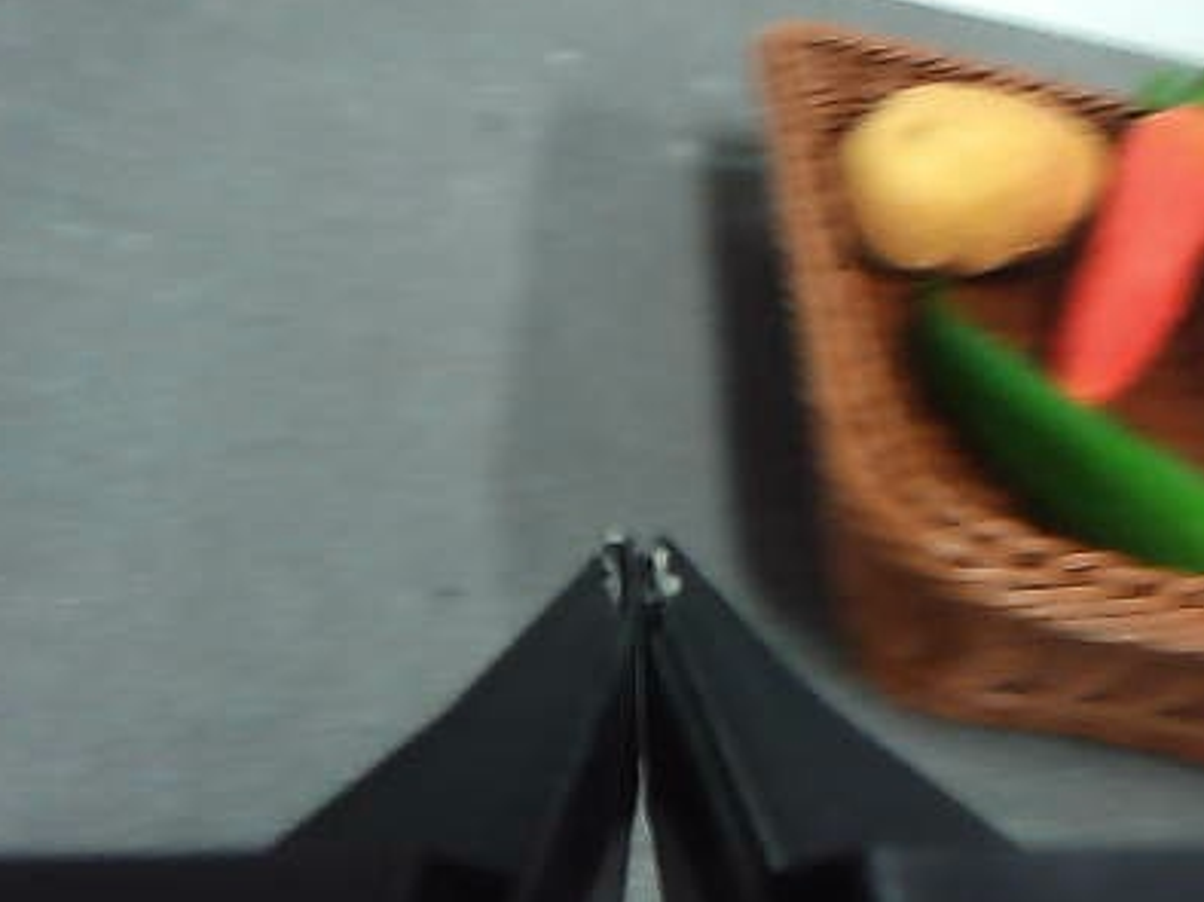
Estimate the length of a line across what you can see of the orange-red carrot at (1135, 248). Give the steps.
Actual span ~ 3.6 cm
Opposite edges: (1093, 232), (1201, 273)
Apparent span = sqrt((1201 - 1093)**2 + (273 - 232)**2) = 116 px
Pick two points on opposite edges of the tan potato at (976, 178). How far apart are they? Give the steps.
Actual span ~ 6.4 cm
Opposite edges: (976, 81), (976, 273)
Apparent span = 273 - 81 = 192 px
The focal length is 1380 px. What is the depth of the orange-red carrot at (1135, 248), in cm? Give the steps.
Depth = focal length * actual span / apparent span = 1380 * 3.6 / 116 = 42.8 cm
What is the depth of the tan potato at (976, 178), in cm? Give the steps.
Depth = focal length * actual span / apparent span = 1380 * 6.4 / 192 = 46.0 cm
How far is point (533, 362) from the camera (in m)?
0.38
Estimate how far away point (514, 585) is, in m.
0.30
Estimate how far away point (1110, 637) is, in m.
0.25
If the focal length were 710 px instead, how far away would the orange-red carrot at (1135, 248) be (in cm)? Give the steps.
Depth = focal length * actual span / apparent span = 710 * 3.6 / 116 = 22.0 cm
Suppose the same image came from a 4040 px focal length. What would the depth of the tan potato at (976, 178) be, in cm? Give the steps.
Depth = focal length * actual span / apparent span = 4040 * 6.4 / 192 = 134.7 cm
